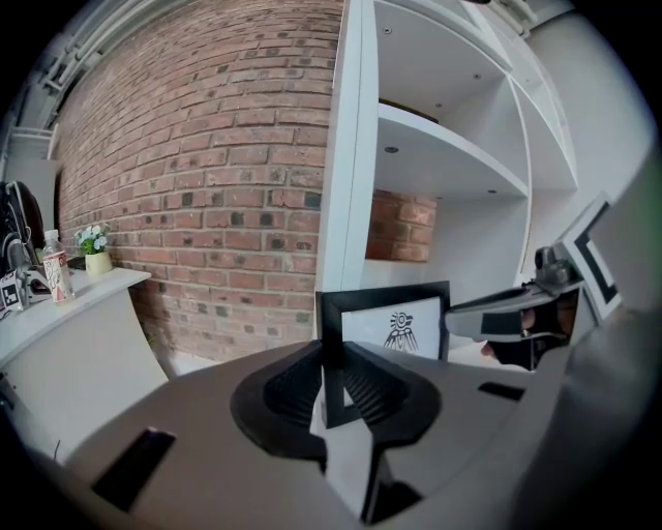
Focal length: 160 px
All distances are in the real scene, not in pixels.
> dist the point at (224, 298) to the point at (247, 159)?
~0.417 m
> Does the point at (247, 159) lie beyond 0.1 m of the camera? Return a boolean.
true
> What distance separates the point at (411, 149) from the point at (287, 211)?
~0.332 m
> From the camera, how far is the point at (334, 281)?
~0.123 m
